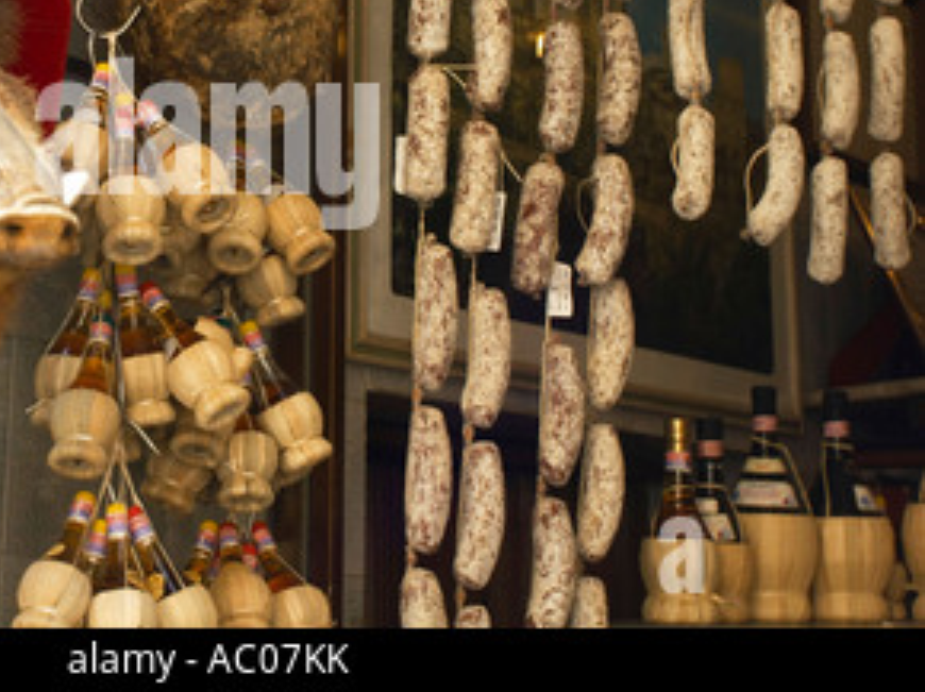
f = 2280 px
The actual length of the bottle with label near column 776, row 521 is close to 0.9 ft.
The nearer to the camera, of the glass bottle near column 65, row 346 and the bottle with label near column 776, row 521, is the glass bottle.
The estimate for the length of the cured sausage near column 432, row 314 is 0.5 ft.
